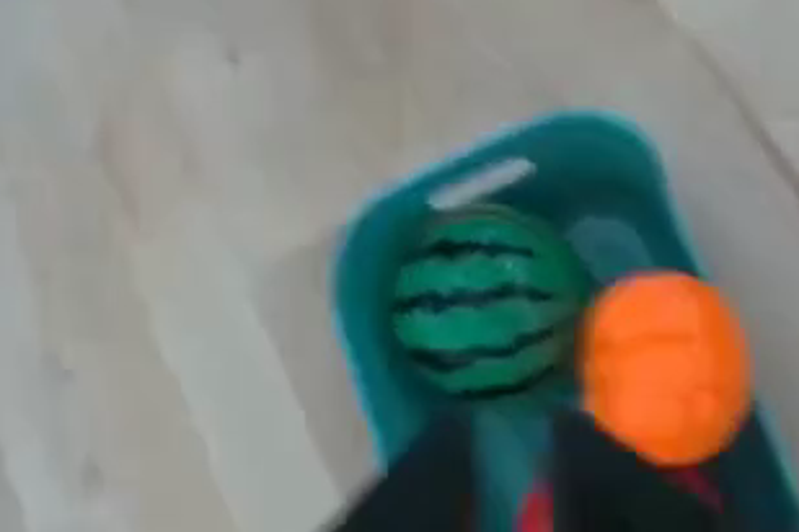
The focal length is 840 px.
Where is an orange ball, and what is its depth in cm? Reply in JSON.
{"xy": [663, 365], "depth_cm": 20.7}
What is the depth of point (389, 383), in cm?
24.7
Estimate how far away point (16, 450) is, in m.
0.361
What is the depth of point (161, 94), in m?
0.361
